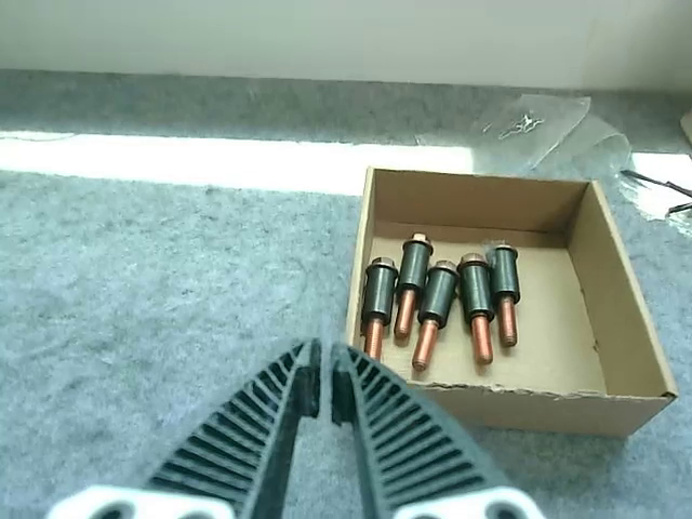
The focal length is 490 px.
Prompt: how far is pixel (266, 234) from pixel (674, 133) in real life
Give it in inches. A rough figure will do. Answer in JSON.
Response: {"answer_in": 15}

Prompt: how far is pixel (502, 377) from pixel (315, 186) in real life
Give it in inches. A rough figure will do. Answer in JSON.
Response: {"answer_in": 8}

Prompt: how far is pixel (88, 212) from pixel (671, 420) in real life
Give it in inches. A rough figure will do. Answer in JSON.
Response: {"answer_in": 16}

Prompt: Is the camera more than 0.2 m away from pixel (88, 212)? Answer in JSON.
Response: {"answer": true}

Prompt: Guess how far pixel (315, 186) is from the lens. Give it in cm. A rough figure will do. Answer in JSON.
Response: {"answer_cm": 39}

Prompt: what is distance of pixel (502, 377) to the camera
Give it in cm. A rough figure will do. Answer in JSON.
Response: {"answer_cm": 28}

